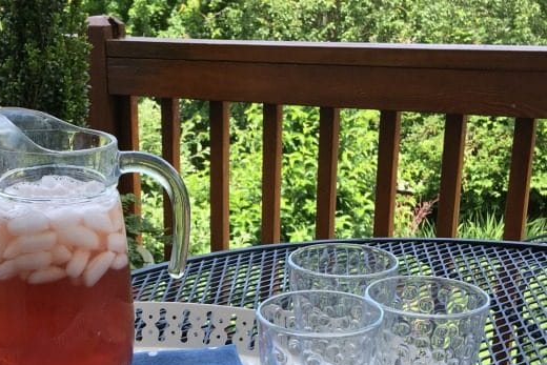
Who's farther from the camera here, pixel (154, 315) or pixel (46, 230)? Pixel (154, 315) is farther.
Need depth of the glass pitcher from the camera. Close to 93.8 cm.
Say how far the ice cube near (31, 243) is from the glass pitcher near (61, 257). About 2.5 cm, straight-line.
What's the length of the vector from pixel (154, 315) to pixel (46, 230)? About 25.0 cm apart.
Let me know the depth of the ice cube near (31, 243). About 93.4 cm from the camera.
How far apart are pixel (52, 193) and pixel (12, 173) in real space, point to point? Around 3.5 cm, point to point.
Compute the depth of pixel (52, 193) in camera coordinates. Around 94.3 cm.
